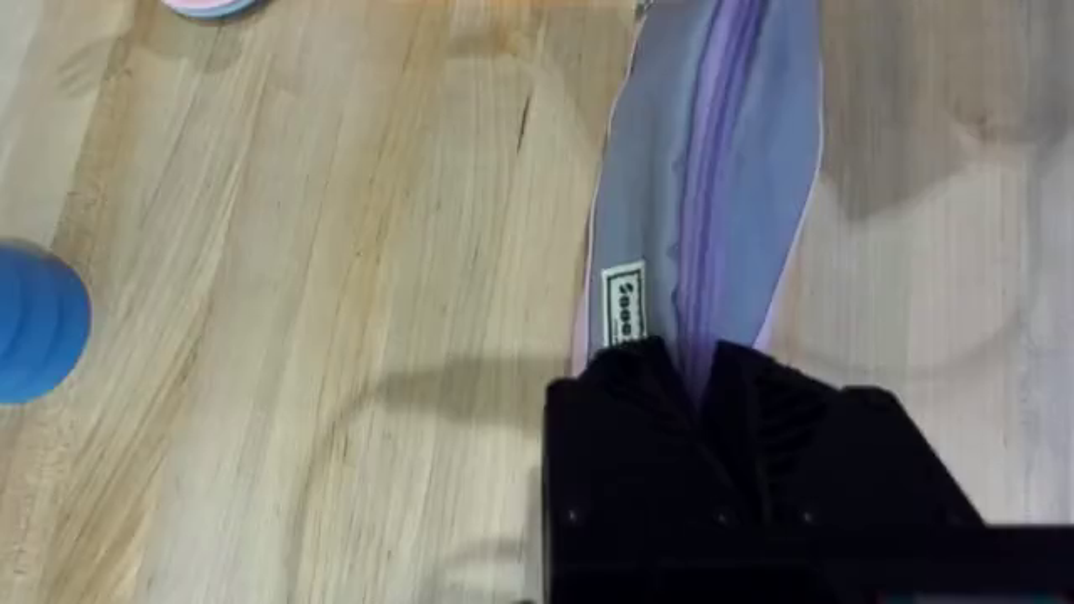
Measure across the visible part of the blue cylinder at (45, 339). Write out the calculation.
True size ≈ 6.6 cm
Edges: (45, 254), (45, 393)
Size in pixels = 393 − 254 = 139 px
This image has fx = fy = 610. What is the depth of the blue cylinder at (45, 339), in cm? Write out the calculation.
Distance = focal length × true size / size in pixels = 610 × 6.6 / 139 = 29.0 cm
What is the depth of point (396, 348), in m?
0.283
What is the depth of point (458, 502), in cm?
26.7
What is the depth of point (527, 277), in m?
0.284
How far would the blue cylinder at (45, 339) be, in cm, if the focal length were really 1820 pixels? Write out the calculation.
Distance = focal length × true size / size in pixels = 1820 × 6.6 / 139 = 86.4 cm
